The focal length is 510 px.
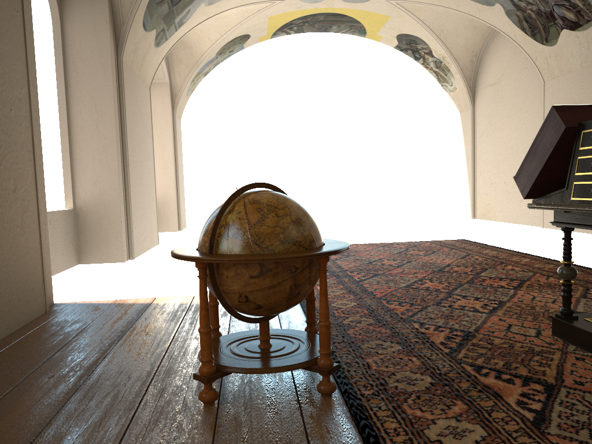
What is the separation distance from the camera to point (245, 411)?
3.22 metres

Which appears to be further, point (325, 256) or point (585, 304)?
point (585, 304)

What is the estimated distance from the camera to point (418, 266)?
28.0 feet

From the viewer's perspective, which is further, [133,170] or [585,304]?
[133,170]

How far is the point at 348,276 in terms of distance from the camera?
7.83 metres

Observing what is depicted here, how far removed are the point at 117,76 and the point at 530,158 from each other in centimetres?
872

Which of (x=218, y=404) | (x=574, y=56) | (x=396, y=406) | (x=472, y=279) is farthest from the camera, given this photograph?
(x=574, y=56)

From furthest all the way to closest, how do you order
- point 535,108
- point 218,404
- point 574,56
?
point 535,108 > point 574,56 > point 218,404

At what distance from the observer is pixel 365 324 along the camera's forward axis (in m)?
5.07

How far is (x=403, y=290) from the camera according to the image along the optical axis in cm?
666

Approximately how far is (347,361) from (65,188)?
8.18 meters

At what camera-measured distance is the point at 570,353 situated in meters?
4.02

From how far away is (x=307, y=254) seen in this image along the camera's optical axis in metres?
3.17

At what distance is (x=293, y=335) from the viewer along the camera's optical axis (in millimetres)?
4041

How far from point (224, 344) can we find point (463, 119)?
18559 mm

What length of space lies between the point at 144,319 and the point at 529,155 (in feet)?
13.9

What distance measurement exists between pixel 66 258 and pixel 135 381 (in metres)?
6.78

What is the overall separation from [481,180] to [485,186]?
42 centimetres

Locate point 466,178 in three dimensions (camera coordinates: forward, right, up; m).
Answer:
(20.11, 6.70, 2.09)

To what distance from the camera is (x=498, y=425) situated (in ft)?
9.41

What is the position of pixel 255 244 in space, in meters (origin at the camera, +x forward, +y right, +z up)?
(3.27, -0.26, -0.08)

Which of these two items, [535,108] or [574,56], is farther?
[535,108]

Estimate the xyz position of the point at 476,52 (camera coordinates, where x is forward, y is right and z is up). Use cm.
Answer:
(1838, 648, 645)
